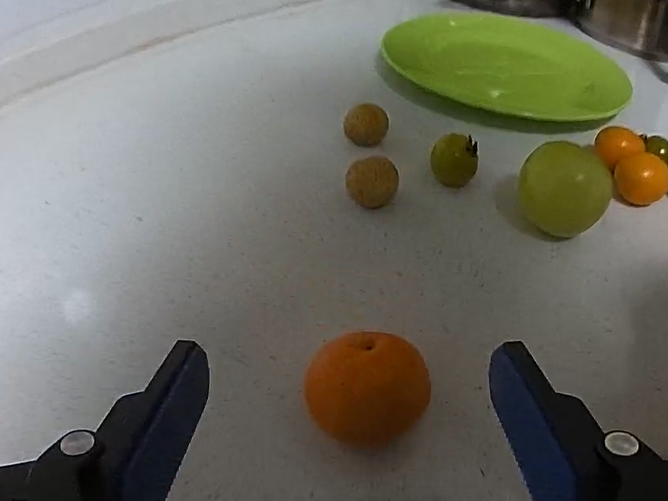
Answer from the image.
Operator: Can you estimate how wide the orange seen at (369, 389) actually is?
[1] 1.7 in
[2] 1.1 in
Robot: 1
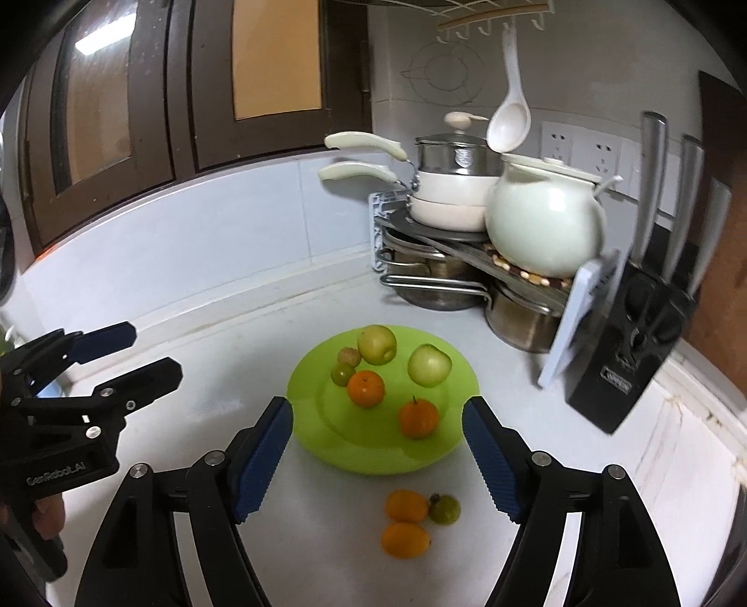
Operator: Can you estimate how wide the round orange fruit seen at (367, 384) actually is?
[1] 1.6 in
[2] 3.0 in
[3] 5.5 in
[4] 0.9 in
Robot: 1
